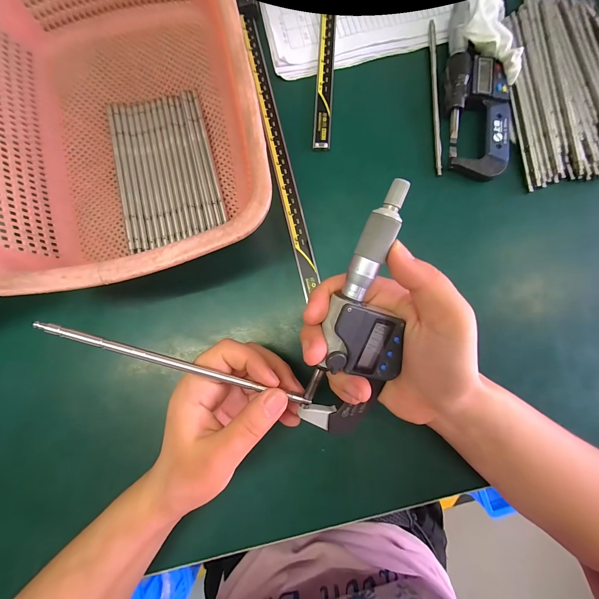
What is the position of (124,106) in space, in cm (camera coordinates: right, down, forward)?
(-17.3, -19.0, 27.3)

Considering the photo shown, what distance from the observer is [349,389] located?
0.17 meters

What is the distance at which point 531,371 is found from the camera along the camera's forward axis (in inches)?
9.44

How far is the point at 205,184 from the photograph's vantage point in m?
0.25

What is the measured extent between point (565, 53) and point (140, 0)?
0.40 meters

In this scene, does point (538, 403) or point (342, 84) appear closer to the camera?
point (538, 403)

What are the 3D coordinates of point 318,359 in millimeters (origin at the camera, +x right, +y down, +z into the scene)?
(11, 35, 158)

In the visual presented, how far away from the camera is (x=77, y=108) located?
0.27 m

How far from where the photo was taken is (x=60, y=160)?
0.27 m

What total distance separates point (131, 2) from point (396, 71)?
264 millimetres

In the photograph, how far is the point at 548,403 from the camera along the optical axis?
231 mm

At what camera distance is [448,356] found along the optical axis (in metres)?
0.15

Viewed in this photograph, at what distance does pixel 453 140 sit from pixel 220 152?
216 millimetres

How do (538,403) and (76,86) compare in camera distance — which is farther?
(76,86)

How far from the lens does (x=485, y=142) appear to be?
0.25 m

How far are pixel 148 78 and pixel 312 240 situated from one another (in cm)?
23.1

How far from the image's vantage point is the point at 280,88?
0.27 metres

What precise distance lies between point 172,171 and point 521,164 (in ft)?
1.05

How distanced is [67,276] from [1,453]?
19.1 centimetres

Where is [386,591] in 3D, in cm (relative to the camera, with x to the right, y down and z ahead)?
(6.8, 23.0, 21.8)
